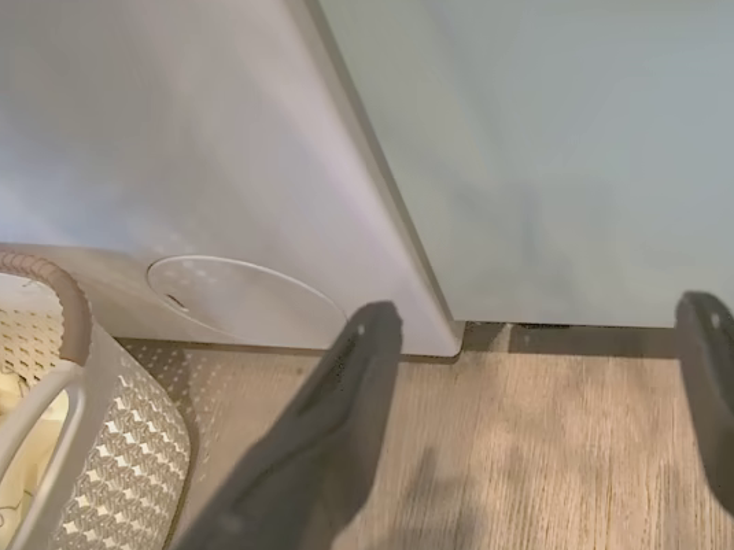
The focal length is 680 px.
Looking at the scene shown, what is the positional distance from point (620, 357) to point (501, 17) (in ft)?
0.935

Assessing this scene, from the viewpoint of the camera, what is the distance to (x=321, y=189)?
292mm

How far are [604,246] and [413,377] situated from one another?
20.3cm

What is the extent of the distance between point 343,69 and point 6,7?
0.109m

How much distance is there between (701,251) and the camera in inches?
10.29

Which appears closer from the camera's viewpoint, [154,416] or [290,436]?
[290,436]

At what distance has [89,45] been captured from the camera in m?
0.247

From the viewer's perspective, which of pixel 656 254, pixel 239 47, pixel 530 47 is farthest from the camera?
pixel 656 254

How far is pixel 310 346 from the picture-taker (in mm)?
452

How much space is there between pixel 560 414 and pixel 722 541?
0.381 ft

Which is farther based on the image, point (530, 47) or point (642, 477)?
point (642, 477)

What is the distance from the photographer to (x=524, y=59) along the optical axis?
19.9 centimetres

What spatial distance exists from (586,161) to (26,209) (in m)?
0.273

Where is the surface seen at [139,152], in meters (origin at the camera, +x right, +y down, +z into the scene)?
(-0.089, -0.050, 0.298)

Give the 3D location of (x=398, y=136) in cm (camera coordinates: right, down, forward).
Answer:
(1.2, -5.0, 24.6)

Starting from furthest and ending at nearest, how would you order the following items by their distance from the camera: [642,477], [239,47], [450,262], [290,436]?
1. [642,477]
2. [450,262]
3. [239,47]
4. [290,436]

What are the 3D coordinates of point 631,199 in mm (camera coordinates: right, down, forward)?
(102, -28, 243)

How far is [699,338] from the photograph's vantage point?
0.084m

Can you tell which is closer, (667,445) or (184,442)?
(667,445)

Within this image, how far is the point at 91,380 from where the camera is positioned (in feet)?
1.185

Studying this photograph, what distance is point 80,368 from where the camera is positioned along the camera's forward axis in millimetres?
352

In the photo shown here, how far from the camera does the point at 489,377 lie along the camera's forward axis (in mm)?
431

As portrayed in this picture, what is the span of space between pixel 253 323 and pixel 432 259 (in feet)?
0.524
